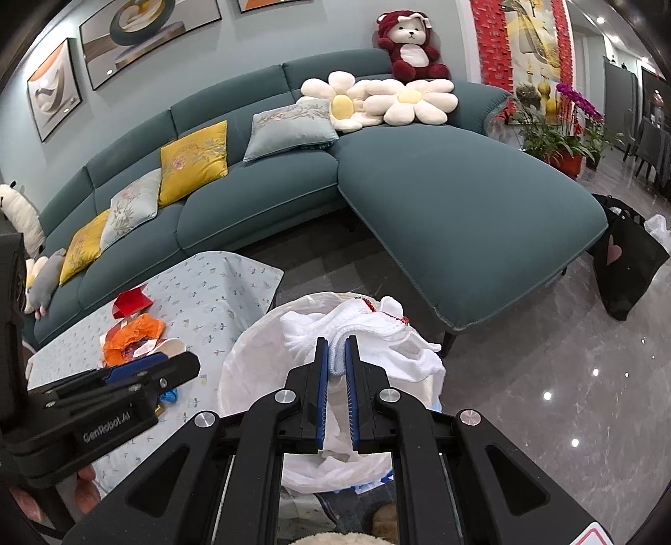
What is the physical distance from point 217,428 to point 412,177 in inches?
29.23

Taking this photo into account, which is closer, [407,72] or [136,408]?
[136,408]

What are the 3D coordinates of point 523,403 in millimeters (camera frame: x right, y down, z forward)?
(536, 351, 545)

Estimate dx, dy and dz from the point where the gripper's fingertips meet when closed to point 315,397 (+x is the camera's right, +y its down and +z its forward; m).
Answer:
(-0.009, 0.002, -0.048)

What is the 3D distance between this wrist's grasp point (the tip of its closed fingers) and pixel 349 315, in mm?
23

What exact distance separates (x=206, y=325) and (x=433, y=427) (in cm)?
41.5

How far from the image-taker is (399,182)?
66.9 cm

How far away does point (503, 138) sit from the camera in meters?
1.39

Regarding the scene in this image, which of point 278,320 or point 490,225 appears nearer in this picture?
point 278,320

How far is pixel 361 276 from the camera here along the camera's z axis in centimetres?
102.3

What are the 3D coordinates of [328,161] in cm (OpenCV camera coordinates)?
(-3.2, -47.3, 94.7)

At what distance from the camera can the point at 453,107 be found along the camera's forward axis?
0.99m

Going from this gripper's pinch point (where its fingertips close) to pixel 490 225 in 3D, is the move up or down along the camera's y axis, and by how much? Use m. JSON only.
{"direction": "up", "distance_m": 0.161}

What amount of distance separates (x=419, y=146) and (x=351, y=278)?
571 mm

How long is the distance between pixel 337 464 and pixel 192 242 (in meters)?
0.95

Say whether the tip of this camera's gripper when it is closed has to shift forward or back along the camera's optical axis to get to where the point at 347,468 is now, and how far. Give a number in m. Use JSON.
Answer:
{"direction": "forward", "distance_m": 0.066}

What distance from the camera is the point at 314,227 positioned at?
131.4 cm

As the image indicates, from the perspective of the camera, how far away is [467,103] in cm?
95.4

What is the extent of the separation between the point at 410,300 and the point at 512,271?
0.47 meters

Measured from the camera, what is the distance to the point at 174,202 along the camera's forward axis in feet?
3.43

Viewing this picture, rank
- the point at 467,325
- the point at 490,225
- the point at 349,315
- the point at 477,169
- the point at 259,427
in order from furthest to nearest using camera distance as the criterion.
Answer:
the point at 477,169 > the point at 490,225 > the point at 467,325 > the point at 349,315 > the point at 259,427

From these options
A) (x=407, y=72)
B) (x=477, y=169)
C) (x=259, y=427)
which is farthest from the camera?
(x=407, y=72)

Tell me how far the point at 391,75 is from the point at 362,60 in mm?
208

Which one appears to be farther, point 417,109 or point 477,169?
point 417,109

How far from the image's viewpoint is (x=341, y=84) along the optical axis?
1.16 meters

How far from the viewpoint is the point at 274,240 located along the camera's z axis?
1301 mm

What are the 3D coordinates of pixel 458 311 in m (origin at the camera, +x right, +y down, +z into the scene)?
(0.227, 0.055, 0.450)
